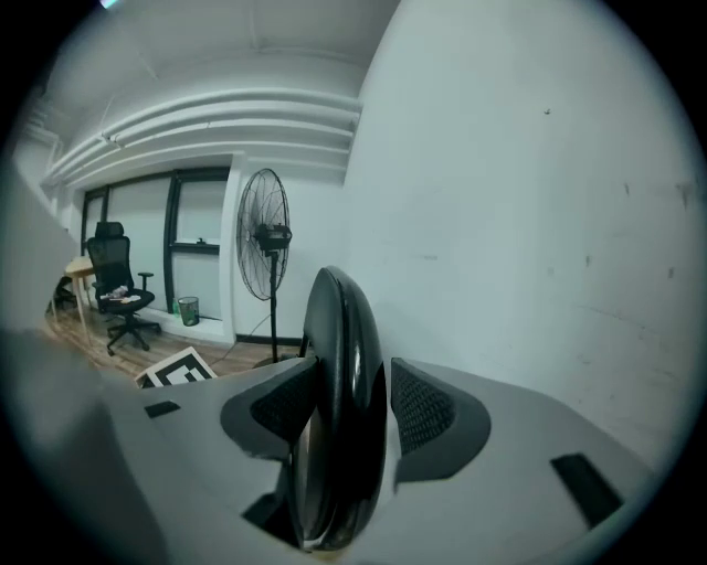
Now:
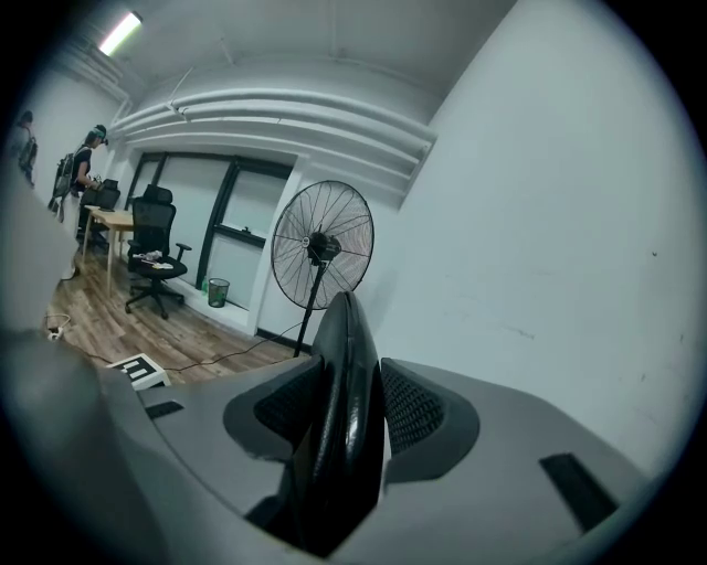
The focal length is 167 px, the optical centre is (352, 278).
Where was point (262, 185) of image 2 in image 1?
[205, 193]
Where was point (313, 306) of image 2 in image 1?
[275, 296]
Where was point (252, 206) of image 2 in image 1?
[201, 216]
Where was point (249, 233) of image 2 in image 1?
[203, 243]
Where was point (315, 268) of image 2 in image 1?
[268, 259]
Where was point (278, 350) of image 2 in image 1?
[260, 350]
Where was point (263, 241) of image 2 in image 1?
[217, 247]
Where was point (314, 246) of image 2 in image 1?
[262, 238]
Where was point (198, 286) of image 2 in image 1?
[170, 310]
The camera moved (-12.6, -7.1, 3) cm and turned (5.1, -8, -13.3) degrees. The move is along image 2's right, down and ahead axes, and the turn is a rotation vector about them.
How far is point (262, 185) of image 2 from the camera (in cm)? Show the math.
Same point in image 1: (205, 193)
Lens distortion: too large to triangulate
Depth ≈ 160.6 cm
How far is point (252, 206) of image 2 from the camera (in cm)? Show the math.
Same point in image 1: (201, 216)
Lens distortion: too large to triangulate
Depth ≈ 163.8 cm
